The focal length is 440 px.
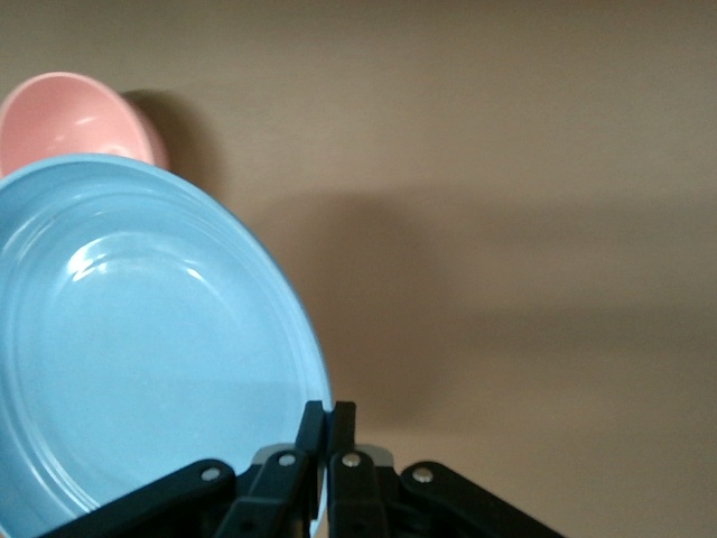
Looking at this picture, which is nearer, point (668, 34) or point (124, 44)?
point (668, 34)

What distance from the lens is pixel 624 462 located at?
356 mm

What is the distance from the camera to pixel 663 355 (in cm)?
33.2

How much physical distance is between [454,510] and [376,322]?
26.7 centimetres

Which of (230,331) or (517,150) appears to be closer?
(230,331)

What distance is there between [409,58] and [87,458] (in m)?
0.318

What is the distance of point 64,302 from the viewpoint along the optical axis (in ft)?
0.663

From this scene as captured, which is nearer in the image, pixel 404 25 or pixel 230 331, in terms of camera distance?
pixel 230 331

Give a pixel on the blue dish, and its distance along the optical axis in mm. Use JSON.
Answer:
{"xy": [147, 349], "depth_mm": 199}

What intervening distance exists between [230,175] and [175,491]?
0.295 meters

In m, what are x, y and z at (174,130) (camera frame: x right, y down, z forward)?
(-0.156, -0.117, 0.359)

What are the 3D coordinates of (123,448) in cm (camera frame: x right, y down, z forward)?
(-11.4, 8.6, 20.7)

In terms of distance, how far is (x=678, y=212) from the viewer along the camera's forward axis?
0.309 m

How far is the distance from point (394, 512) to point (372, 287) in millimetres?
254

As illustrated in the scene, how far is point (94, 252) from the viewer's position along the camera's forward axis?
0.644 feet

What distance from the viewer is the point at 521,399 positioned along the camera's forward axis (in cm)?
35.9

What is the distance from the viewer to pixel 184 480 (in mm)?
108

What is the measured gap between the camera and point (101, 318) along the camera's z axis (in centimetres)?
20.1
